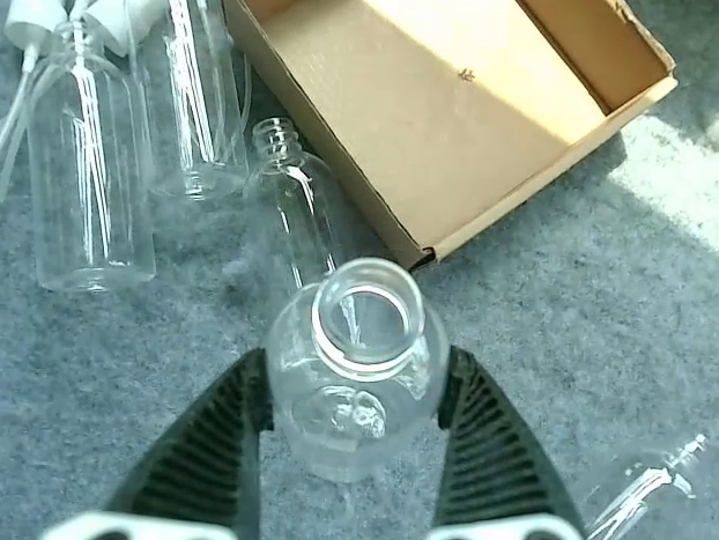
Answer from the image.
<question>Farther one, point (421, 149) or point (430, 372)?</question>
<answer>point (421, 149)</answer>
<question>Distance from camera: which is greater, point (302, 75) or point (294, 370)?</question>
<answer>point (302, 75)</answer>
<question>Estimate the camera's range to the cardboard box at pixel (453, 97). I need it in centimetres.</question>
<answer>26.7</answer>
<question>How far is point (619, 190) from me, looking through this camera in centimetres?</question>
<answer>26.9</answer>
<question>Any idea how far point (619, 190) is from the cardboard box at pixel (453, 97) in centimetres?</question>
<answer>9.9</answer>
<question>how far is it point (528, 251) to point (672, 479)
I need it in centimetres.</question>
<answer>12.5</answer>
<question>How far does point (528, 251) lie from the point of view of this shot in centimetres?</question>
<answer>25.6</answer>
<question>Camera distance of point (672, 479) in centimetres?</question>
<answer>24.0</answer>
